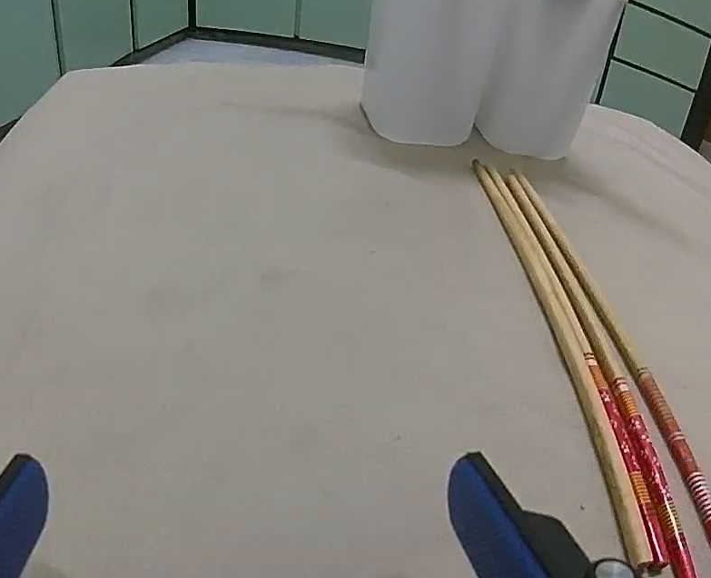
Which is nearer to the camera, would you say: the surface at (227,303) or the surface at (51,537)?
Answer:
surface at (51,537)
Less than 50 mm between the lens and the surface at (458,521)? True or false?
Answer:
False.
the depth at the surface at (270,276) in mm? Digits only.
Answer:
217
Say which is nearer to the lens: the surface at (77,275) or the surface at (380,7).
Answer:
surface at (77,275)
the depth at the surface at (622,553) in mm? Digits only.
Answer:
146
